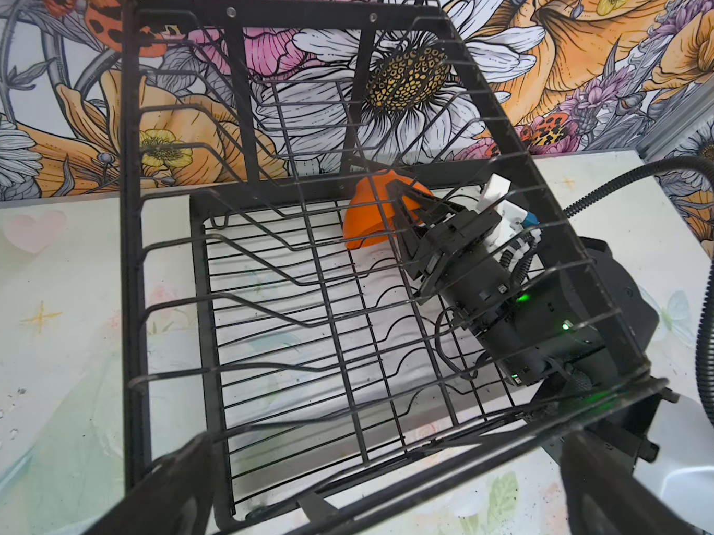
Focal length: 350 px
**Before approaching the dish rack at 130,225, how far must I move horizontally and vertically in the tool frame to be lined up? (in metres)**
Left by 0.105 m and up by 0.033 m.

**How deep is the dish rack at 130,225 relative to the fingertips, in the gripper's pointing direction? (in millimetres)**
74 mm.

